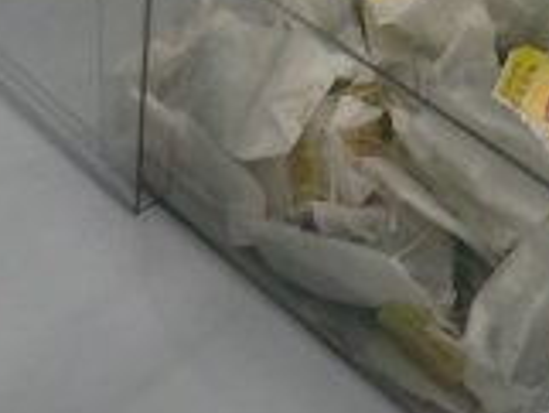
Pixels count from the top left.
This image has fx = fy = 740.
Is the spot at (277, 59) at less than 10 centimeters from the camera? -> nope
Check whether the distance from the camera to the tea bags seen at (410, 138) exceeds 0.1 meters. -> yep
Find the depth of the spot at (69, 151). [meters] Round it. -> 0.27 meters
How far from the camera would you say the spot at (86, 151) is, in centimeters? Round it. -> 26 centimeters
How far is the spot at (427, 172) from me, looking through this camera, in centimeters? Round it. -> 20 centimeters
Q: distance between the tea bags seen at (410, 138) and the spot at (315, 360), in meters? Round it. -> 0.08 meters
